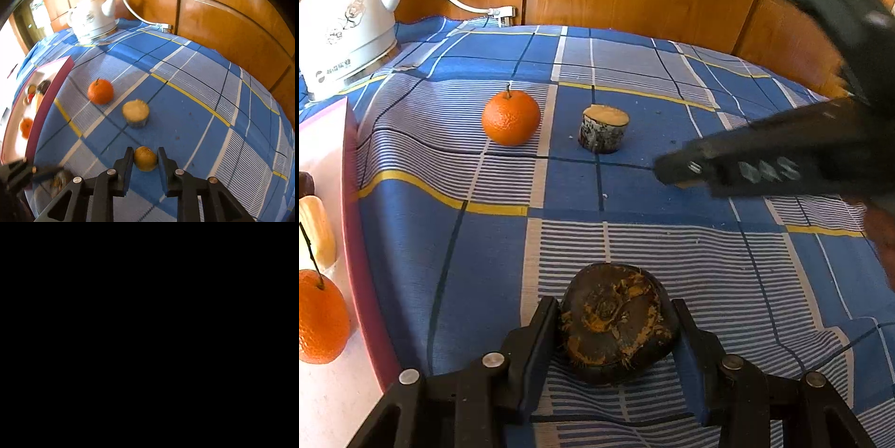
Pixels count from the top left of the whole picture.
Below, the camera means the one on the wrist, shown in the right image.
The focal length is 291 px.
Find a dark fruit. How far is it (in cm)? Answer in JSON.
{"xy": [617, 321], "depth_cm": 9.5}
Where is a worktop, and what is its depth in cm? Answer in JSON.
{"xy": [709, 278], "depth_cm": 15.4}
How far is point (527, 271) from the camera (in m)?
0.132
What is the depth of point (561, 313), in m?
0.106
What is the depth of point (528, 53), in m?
0.280
